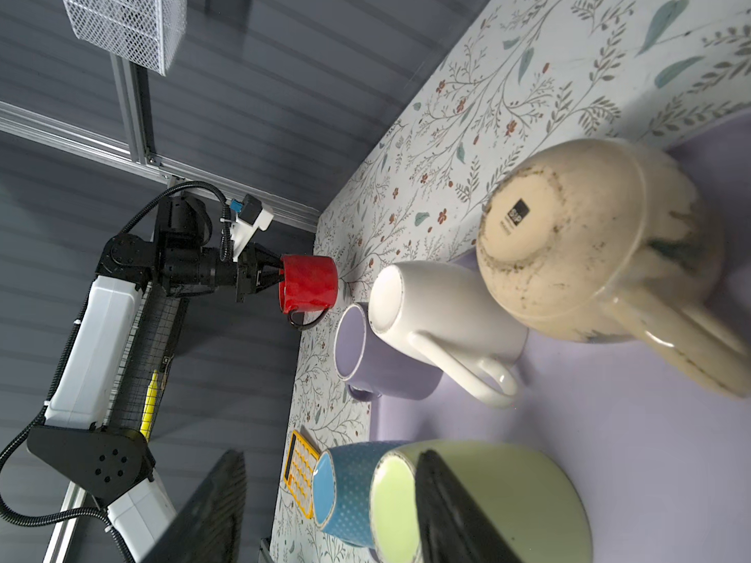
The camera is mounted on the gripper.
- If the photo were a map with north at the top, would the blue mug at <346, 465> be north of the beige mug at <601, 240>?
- No
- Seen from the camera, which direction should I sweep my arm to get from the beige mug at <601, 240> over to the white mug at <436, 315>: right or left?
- Left
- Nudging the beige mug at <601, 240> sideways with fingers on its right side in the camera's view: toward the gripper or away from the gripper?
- Toward the gripper
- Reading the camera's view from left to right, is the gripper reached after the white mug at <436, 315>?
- No
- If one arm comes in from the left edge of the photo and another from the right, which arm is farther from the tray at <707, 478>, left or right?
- Left
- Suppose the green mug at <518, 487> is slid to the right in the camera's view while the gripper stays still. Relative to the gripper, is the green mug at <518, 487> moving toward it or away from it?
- Away from it
